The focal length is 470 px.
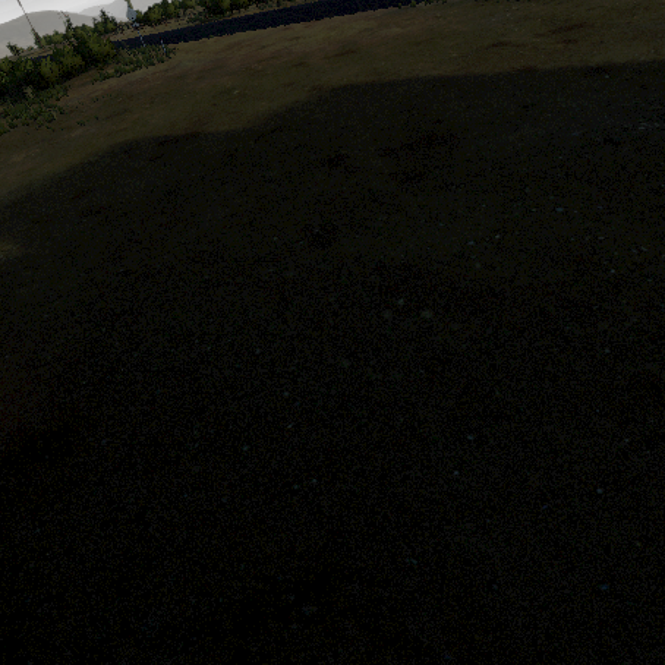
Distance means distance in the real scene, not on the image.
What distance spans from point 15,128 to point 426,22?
1785 centimetres

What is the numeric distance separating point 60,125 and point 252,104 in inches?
399

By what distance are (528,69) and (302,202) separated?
6.43 m

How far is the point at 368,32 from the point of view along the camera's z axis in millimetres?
17624

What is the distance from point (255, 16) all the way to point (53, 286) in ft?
113

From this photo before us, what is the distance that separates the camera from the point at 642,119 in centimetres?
674

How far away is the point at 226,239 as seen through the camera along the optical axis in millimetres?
6906

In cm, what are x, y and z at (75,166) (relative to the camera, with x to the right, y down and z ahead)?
(-698, -453, 1258)

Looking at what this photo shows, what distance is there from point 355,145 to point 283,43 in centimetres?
1531

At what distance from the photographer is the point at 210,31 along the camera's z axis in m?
32.0

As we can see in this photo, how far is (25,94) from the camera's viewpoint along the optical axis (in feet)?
86.7

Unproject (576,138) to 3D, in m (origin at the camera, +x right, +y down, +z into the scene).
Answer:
(3.53, -2.82, 6.75)

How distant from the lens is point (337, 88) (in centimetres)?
1238

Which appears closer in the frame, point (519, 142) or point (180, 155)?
point (519, 142)

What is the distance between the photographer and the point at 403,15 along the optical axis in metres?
18.7

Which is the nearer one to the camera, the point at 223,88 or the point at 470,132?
the point at 470,132

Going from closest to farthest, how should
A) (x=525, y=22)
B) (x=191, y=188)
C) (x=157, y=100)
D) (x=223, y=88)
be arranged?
(x=191, y=188) < (x=525, y=22) < (x=223, y=88) < (x=157, y=100)

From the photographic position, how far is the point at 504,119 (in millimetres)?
8021

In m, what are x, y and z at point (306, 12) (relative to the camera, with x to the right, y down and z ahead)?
(-1.51, -18.97, 27.29)

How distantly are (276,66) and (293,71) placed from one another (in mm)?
1914

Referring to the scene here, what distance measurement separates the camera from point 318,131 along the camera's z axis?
9.91m

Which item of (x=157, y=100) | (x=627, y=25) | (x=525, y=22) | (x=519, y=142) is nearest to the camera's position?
(x=519, y=142)

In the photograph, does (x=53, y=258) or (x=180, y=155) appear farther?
(x=180, y=155)
